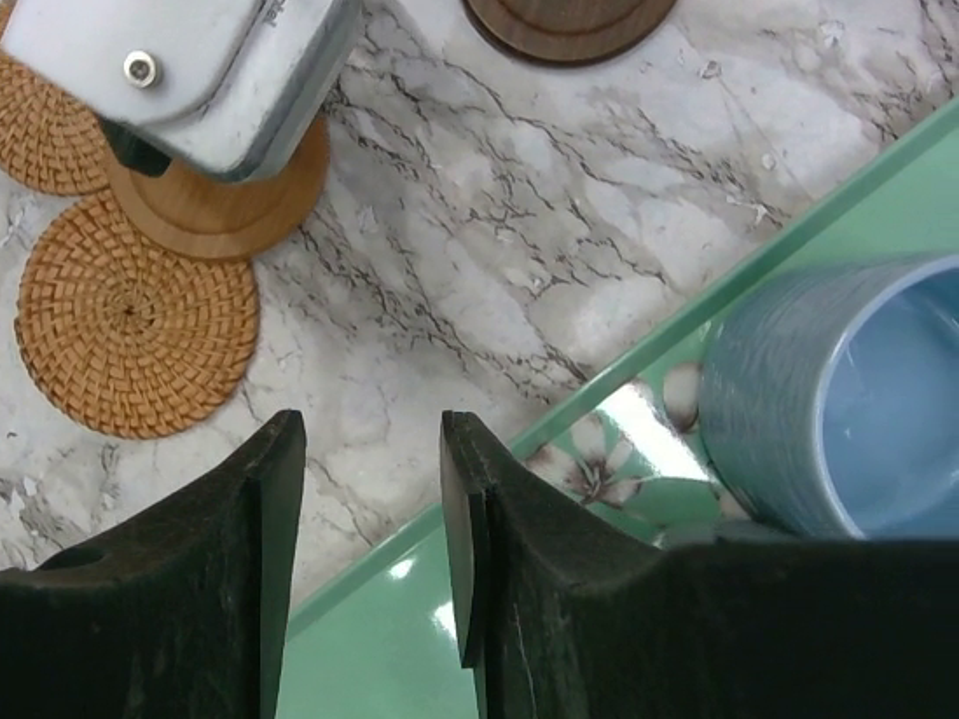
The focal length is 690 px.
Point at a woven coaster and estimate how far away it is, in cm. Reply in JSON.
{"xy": [133, 330], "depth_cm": 29.1}
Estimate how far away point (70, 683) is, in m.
0.05
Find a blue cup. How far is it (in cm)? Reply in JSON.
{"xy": [809, 444], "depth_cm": 17.8}
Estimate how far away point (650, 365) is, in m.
0.26
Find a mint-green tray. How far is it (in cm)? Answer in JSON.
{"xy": [374, 683], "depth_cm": 28.0}
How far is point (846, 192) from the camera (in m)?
0.24
